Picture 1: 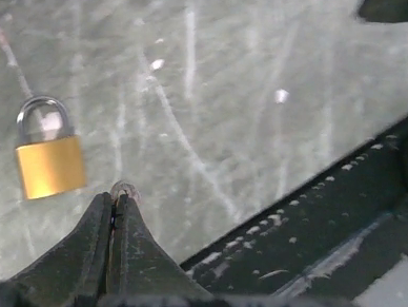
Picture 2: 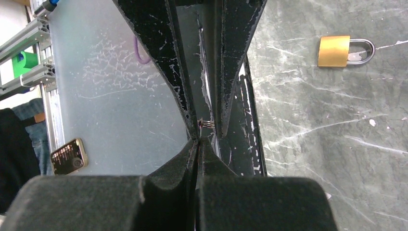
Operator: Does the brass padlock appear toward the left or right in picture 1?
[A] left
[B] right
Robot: [A]
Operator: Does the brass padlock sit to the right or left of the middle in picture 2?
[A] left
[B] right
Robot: [B]
